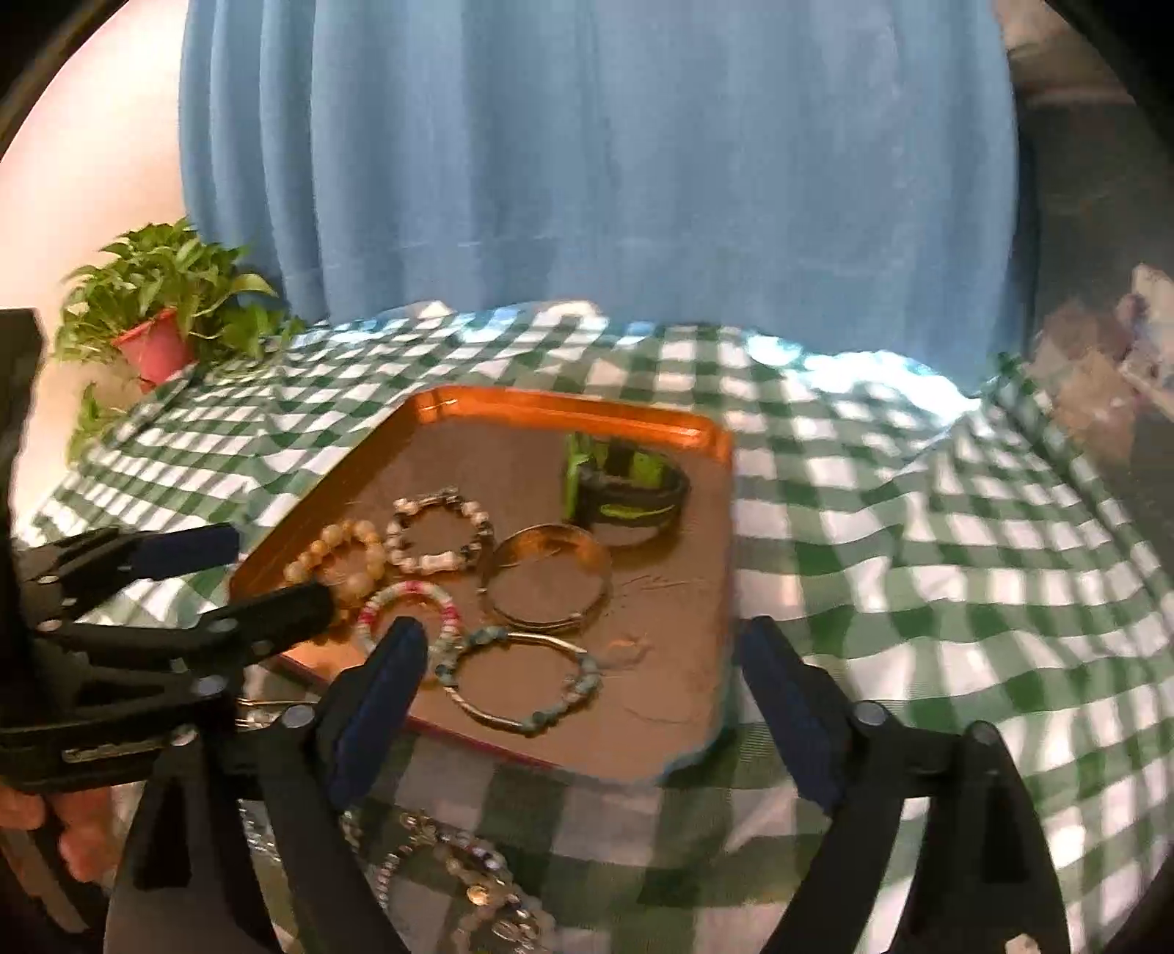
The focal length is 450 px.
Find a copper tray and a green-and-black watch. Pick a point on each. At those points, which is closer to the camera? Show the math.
Copper tray: pixel (658, 641), depth: about 18.4 cm
Green-and-black watch: pixel (654, 488), depth: about 24.0 cm
Compare the depths: 18.4 < 24.0
Answer: copper tray
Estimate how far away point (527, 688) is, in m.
0.168
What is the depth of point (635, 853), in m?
0.113
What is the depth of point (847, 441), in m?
0.305
